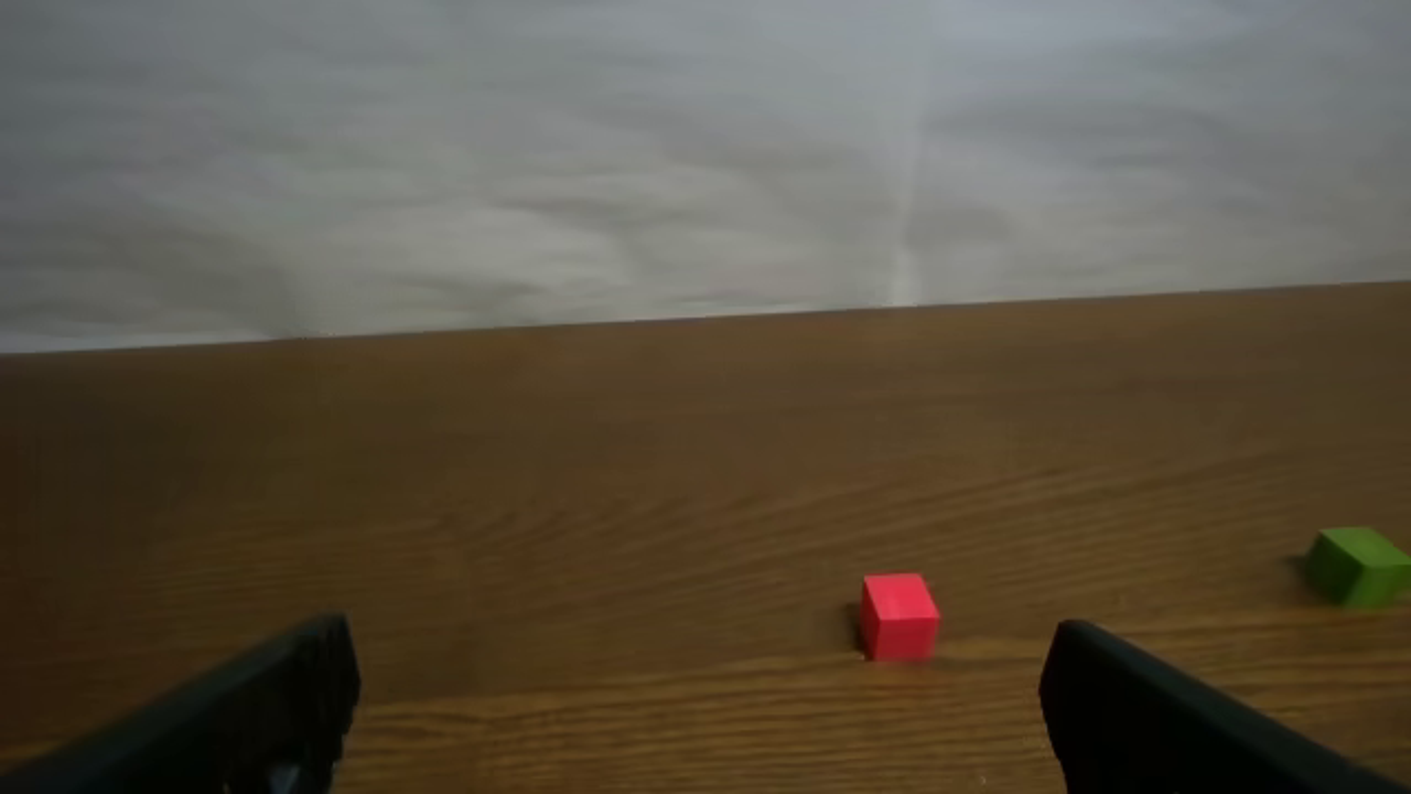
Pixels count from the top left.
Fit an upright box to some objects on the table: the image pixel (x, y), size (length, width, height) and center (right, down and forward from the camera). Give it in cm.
1. red cube: [900, 618], [2.9, 2.5, 2.7], [8.5, 10.0, 32.0] cm

